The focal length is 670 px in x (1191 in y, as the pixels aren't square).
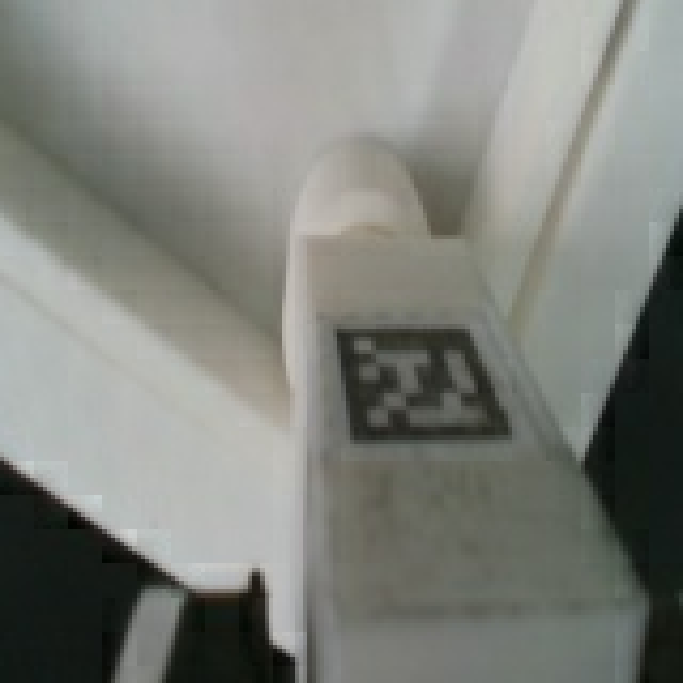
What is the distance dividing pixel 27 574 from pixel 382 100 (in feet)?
0.36

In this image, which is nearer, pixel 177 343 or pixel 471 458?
pixel 471 458

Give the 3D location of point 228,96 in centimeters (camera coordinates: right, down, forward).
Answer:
(-2.5, -3.0, 14.9)

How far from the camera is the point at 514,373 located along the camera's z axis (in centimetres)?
8.4

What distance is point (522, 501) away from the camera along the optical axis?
0.229ft

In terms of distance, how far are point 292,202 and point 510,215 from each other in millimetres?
50

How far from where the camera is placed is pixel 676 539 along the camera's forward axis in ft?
0.58

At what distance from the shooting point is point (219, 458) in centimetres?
13.9

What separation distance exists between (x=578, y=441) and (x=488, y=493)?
76 millimetres

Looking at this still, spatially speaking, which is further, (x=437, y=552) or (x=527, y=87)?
(x=527, y=87)

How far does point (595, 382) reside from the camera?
13.5cm

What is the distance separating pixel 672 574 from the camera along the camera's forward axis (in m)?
0.18

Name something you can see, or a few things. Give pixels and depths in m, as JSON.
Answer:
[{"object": "leg", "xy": [433, 454], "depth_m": 0.074}]

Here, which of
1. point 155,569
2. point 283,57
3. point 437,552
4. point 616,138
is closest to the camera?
point 437,552

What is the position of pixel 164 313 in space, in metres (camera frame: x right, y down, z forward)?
(-0.036, -0.003, 0.139)

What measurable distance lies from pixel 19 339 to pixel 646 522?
5.96 inches

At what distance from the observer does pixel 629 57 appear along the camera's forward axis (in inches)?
4.80

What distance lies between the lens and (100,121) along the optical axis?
149 millimetres
